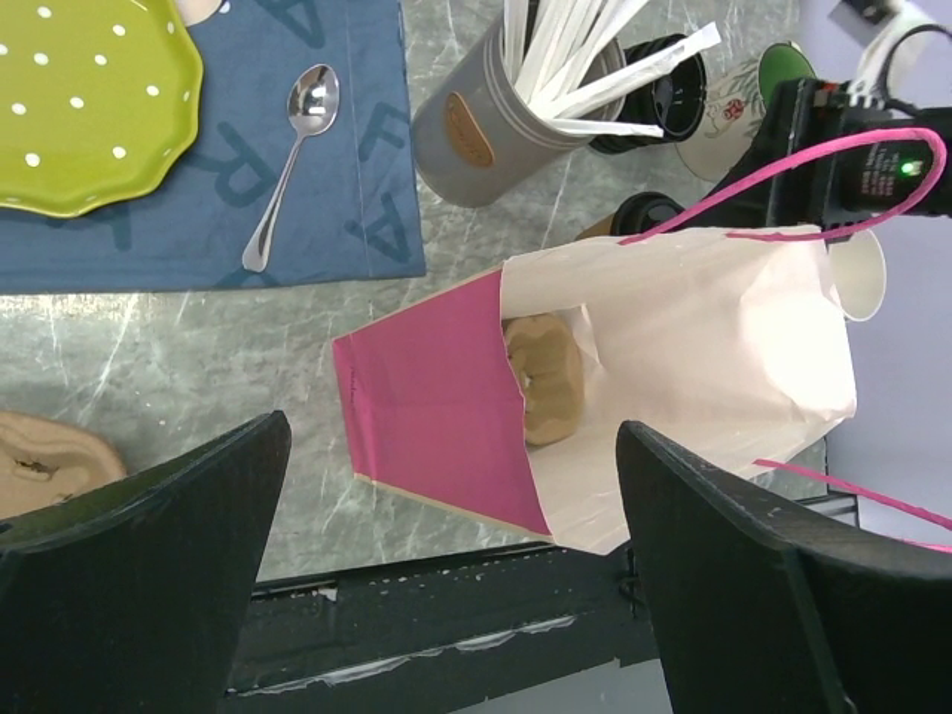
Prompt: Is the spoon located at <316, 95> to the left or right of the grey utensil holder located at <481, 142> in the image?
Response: left

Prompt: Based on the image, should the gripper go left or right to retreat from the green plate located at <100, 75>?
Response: right

